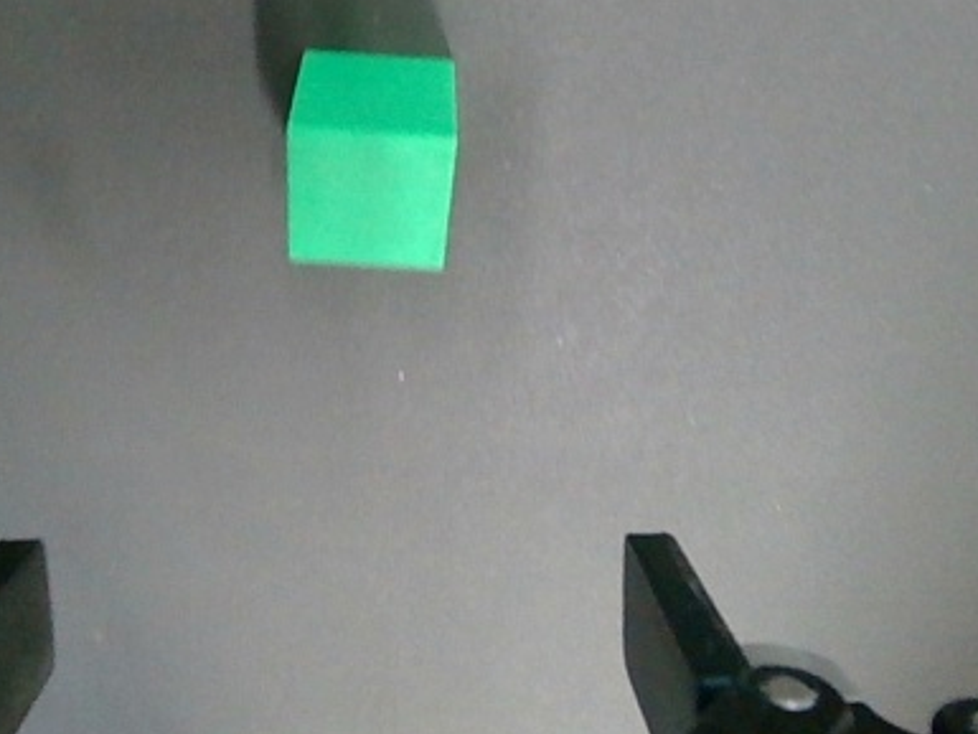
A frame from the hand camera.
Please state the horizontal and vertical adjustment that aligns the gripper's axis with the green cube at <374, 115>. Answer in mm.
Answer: 5 mm to the right, then 82 mm up
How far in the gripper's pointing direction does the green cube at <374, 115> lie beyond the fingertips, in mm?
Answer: 48 mm
